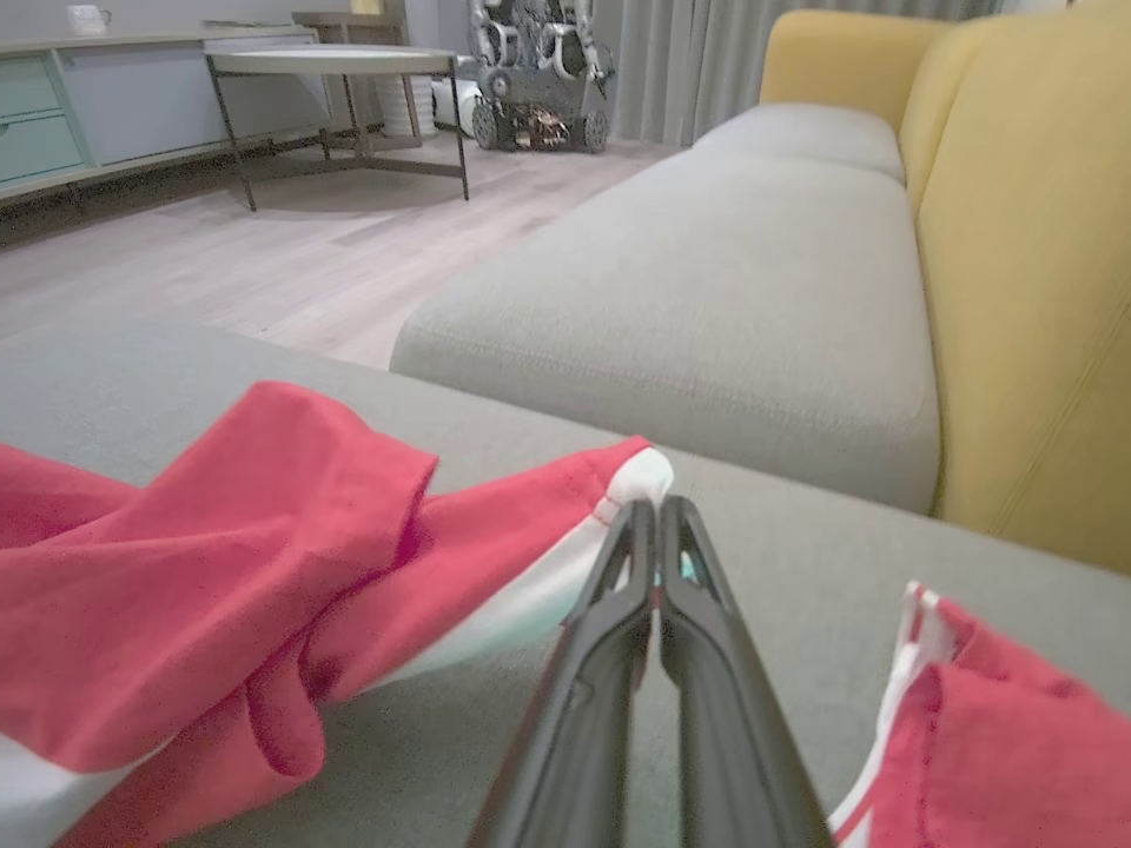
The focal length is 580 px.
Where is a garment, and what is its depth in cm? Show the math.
Position in the image: (138, 622)
Edges: (275, 384), (286, 790)
Apparent span = √((286 − 275)² + (790 − 384)²) = 406 px
Actual span ≈ 10.6 cm
Distance from the camera = focal length × actual span / apparent span = 580 × 10.6 / 406 = 15.1 cm
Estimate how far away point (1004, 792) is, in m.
0.175
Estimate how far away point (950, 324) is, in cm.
64.1
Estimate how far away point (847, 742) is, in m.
0.215
